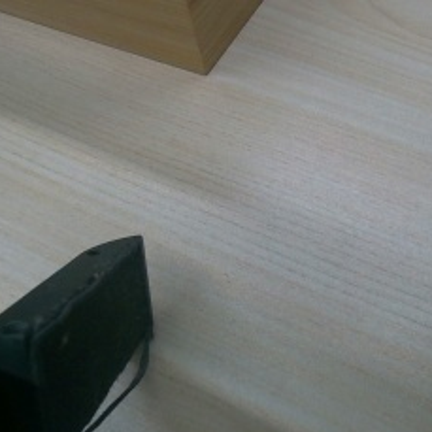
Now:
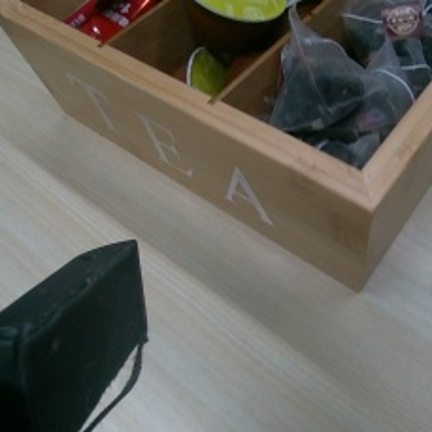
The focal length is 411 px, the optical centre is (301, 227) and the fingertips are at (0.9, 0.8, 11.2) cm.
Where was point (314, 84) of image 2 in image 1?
out of view
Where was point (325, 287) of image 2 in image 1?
[155, 75]
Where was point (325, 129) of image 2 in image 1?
out of view
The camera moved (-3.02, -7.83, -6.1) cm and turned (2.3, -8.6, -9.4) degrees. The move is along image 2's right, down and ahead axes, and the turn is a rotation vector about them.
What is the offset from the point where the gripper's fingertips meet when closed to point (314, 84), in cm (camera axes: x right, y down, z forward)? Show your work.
Same point in image 1: out of view, so can't triangulate
Estimated depth ~ 16.9 cm
Right of the camera = (x - centre x) * depth / focal length = (314 - 301) * 16.9 / 411 = 0.5 cm
Down from the camera = (y - centre y) * depth / focal length = (84 - 227) * 16.9 / 411 = -5.9 cm
Offset = (right, down, depth) - fingertips = (0.5, -5.9, 16.9) - (0.9, 0.8, 11.2) = (-0.4, -6.7, 5.7) cm
Is that point where the fingertips would close? no
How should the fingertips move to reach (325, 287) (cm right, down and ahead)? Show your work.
Same point in image 1: (155, 75)
Lens distortion: small
With the camera's turn undone = (155, 75) rotated by (-2.3, 8.6, 9.4) degrees = (246, 83)
Parallax in y = 83 - 287 = -204 px
Pixels from centre = 83 - 227 = -144 px
Depth = (focal length * move down - pixels from centre * move ahead) / parallax = (411 * (-7.83) - (-144) * (-6.1)) / (-204) = (-3218.13 - 878.4) / (-204) = -4096.53 / (-204) = 20.1 cm
Right of the camera = (x - centre x) * depth / focal length = (325 - 301) * 20.1 / 411 = 1.2 cm
Down from the camera = (y - centre y) * depth / focal length = (287 - 227) * 20.1 / 411 = 2.9 cm
Offset = (right, down, depth) - fingertips = (1.2, 2.9, 20.1) - (0.9, 0.8, 11.2) = (0.3, 2.1, 8.9) cm
Is that point where the fingertips would close? no
